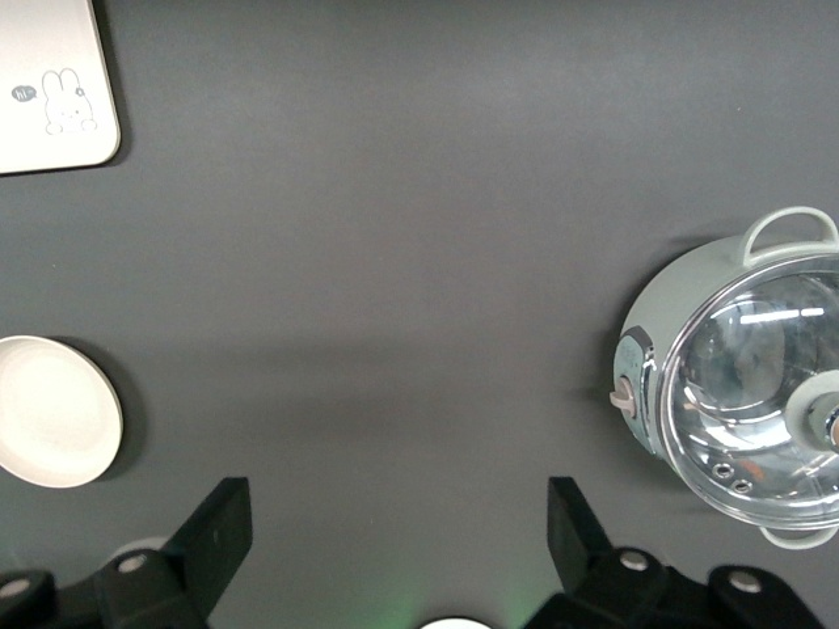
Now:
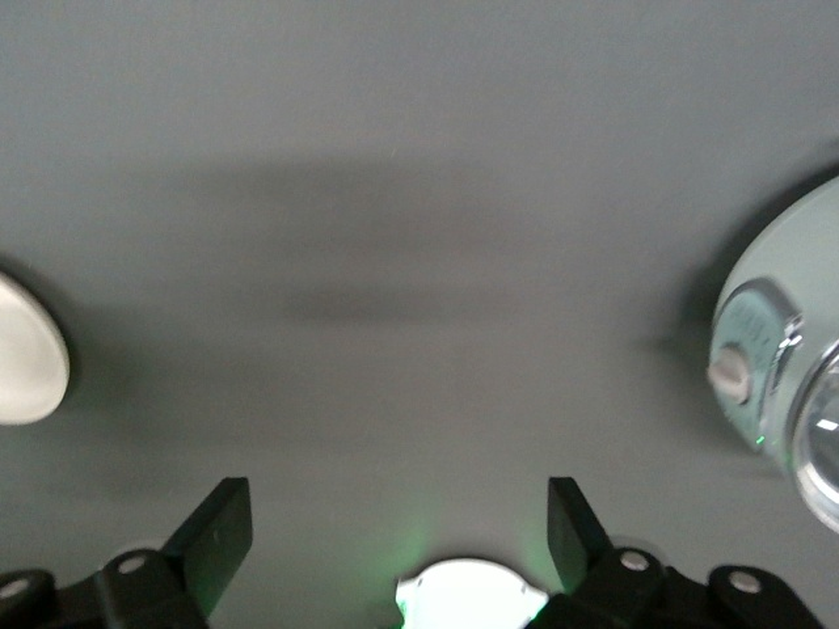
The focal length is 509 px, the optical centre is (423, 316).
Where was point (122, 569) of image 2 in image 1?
on the gripper
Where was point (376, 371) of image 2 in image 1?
[370, 429]
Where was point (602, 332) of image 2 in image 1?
[541, 386]
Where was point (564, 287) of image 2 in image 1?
[507, 351]
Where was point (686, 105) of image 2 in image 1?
[570, 221]
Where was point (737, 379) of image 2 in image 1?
[627, 397]
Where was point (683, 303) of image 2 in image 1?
[596, 359]
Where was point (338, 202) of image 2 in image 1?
[342, 294]
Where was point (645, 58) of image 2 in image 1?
[538, 194]
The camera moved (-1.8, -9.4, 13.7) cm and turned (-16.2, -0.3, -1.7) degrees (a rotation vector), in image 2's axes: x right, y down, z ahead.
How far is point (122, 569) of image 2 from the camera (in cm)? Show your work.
In image 1: it moves with the camera, so can't triangulate
Depth by eye ≈ 10.5 cm
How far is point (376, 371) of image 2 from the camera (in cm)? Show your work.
In image 1: (370, 429)
Lens distortion: small
With the camera's turn undone = (370, 429) rotated by (16.2, 0.3, 1.7) degrees = (373, 282)
Shift in y = 282 - 371 = -89 px
Pixels from centre = 282 - 316 = -34 px
Depth = (focal length × move down - pixels from centre × move ahead) / shift = (509 × (-9.4) - (-34) × 13.7) / (-89) = (-4784.6 - (-465.8)) / (-89) = -4318.8 / (-89) = 48.5 cm
